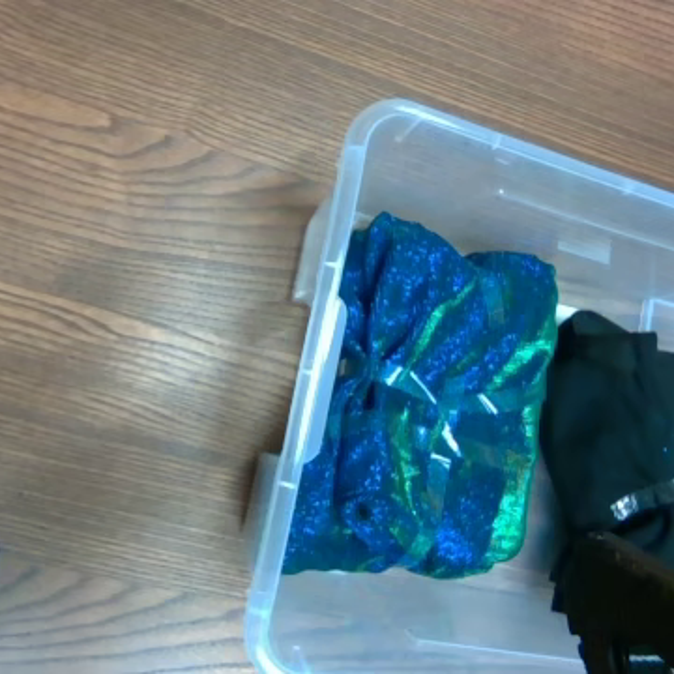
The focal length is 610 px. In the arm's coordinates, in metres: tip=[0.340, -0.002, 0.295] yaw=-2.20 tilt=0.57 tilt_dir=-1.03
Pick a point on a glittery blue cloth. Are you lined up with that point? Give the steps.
Glittery blue cloth: at (416, 478)
Spot straight below the gripper: (168, 420)
Gap right in the picture ~ 0.133 m
Gap up in the picture ~ -0.028 m
Picture right, in the arm's axes = (cos(yaw), sin(yaw)) = (cos(-2.20), sin(-2.20)) = (-0.589, -0.808)
Picture up, in the arm's axes = (-sin(yaw), cos(yaw)) = (0.808, -0.589)
Move = gap right * picture right + gap up * picture up = 0.133 * (-0.589, -0.808) + (-0.028) * (0.808, -0.589) = (-0.101, -0.091) m
New position = tip + move = (0.340, -0.002) + (-0.101, -0.091) = (0.239, -0.093) m
Distance to move = sqrt((-0.101)**2 + (-0.091)**2) = 0.136 m
Lined up (within 0.02 m)? 0.136 >= 0.02, so no
